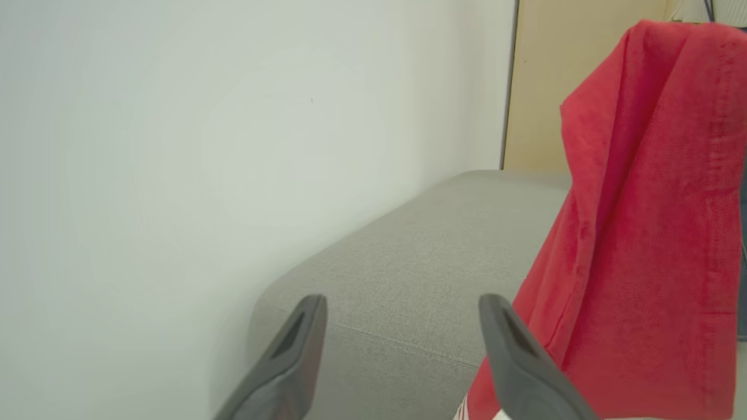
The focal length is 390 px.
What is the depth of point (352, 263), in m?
0.605
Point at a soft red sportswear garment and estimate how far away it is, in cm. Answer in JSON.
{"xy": [626, 299], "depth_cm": 23.0}
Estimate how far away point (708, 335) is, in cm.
21.9
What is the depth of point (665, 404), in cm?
23.9
